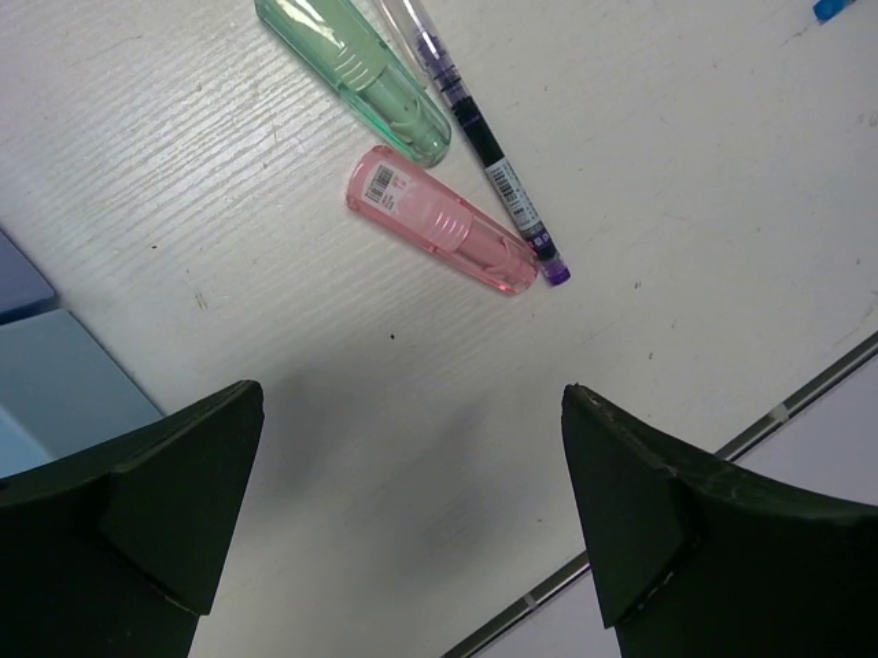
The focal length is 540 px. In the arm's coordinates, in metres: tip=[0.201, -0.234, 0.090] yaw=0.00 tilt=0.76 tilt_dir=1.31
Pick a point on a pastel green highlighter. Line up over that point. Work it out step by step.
Pastel green highlighter: at (324, 30)
Spot straight below the gripper: (371, 345)
Gap right in the image: about -0.018 m
Gap up in the image: about 0.116 m
Image right, in the arm's axes = (cos(yaw), sin(yaw)) = (cos(0.00), sin(0.00)) = (1.000, 0.000)
Image up, in the arm's axes = (-sin(yaw), cos(yaw)) = (0.000, 1.000)
Move = gap right * image right + gap up * image up = -0.018 * (1.000, 0.000) + 0.116 * (0.000, 1.000) = (-0.018, 0.116) m
Target = tip + move = (0.201, -0.234) + (-0.018, 0.116) = (0.183, -0.118) m
Length of the move = sqrt((-0.018)^2 + 0.116^2) = 0.117 m
Already lined up (within 0.02 m)? 0.117 >= 0.02, so no
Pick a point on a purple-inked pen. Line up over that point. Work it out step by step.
Purple-inked pen: at (516, 202)
Spot straight below the gripper: (371, 345)
Gap right in the image: about 0.058 m
Gap up in the image: about 0.059 m
Image right, in the arm's axes = (cos(yaw), sin(yaw)) = (cos(0.00), sin(0.00)) = (1.000, 0.000)
Image up, in the arm's axes = (-sin(yaw), cos(yaw)) = (0.000, 1.000)
Move = gap right * image right + gap up * image up = 0.058 * (1.000, 0.000) + 0.059 * (0.000, 1.000) = (0.058, 0.059) m
Target = tip + move = (0.201, -0.234) + (0.058, 0.059) = (0.259, -0.175) m
Length of the move = sqrt(0.058^2 + 0.059^2) = 0.083 m
Already lined up (within 0.02 m)? 0.083 >= 0.02, so no
